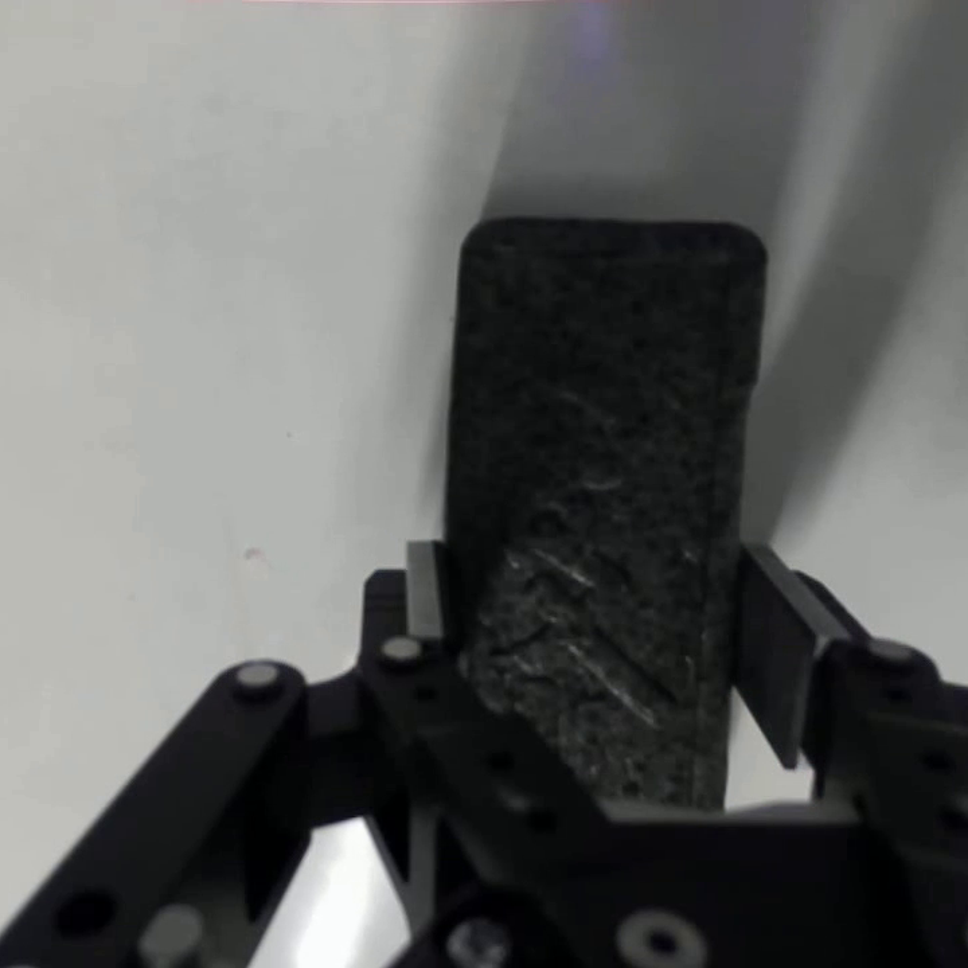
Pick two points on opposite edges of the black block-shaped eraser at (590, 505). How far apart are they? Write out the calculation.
Actual size: about 4.9 cm
Edges: (445, 494), (738, 518)
Size in pixels = sqrt((738 - 445)^2 + (518 - 494)^2) = 294 px
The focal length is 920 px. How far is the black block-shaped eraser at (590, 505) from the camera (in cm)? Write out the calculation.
Distance = focal length * actual size / size in pixels = 920 * 4.9 / 294 = 15.3 cm
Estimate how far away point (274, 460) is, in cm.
18.3
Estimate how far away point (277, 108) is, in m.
0.169
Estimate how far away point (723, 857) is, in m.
0.088
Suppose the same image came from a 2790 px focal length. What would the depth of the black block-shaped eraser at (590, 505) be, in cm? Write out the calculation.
Distance = focal length * actual size / size in pixels = 2790 * 4.9 / 294 = 46.5 cm
